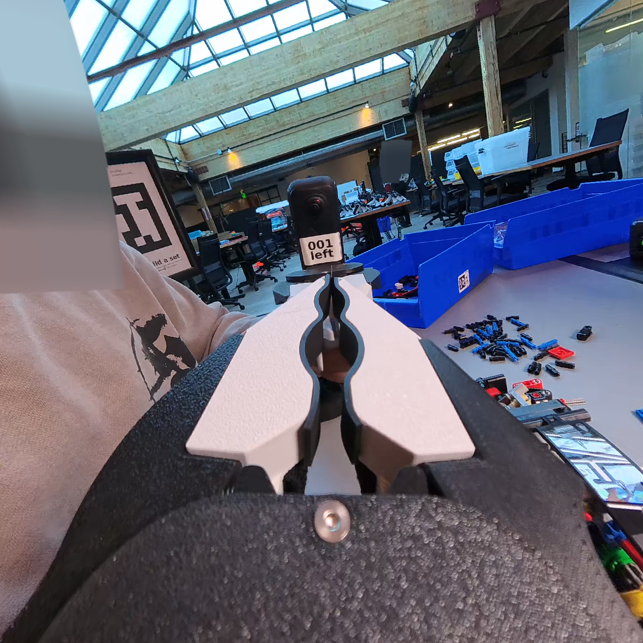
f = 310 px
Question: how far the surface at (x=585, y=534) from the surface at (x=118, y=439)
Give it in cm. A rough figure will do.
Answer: 29

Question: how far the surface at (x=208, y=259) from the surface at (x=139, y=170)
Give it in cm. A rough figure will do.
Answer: 310

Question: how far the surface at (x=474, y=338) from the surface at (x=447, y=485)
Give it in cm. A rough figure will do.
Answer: 37

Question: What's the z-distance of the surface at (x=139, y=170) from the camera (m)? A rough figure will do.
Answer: 0.71

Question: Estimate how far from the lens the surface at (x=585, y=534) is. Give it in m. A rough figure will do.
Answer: 0.05

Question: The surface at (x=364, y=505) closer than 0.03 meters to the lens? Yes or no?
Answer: No

